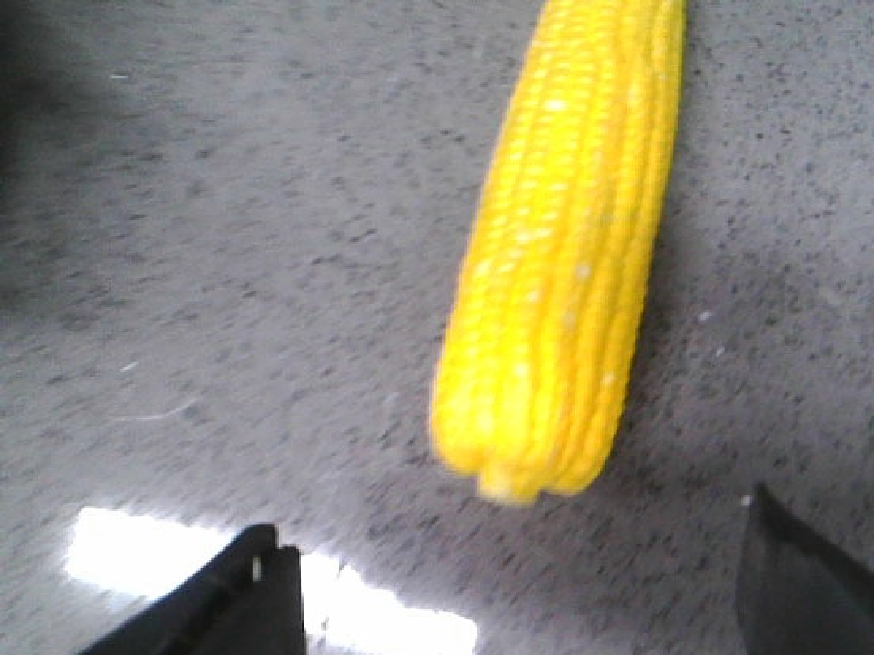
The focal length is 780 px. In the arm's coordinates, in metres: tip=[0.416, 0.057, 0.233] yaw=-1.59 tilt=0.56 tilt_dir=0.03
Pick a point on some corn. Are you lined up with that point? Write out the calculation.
Corn: pixel (532, 371)
Going straight down, the gripper lands at: (532, 547)
Gap right in the picture ≈ 0.001 m
Gap up in the picture ≈ 0.043 m
Picture right, in the arm's axes = (cos(yaw), sin(yaw)) = (cos(-1.59), sin(-1.59)) = (-0.019, -1.000)
Picture up, in the arm's axes = (-sin(yaw), cos(yaw)) = (1.000, -0.019)
Move = gap right · picture right + gap up · picture up = 0.001 · (-0.019, -1.000) + 0.043 · (1.000, -0.019) = (0.043, -0.002) m
Target = tip + move = (0.416, 0.057) + (0.043, -0.002) = (0.459, 0.055) m
Distance to move = √(0.043² + (-0.002)²) = 0.043 m
Lined up (within 0.02 m)? 0.043 ≥ 0.02, so no
